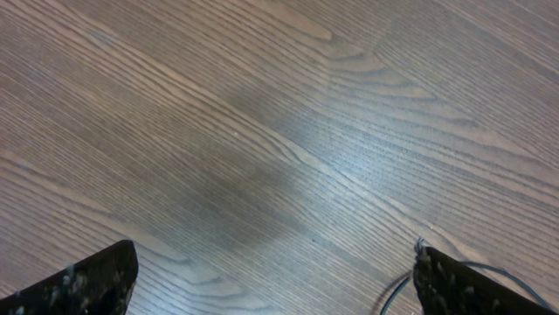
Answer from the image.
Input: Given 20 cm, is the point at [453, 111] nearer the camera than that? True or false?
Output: false
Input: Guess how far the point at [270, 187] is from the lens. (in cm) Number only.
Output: 30.2
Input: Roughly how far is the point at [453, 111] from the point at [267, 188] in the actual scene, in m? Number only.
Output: 0.218
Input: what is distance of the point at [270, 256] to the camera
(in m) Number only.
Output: 0.302
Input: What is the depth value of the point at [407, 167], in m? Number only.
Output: 0.305
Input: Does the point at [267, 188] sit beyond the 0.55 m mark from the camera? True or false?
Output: false
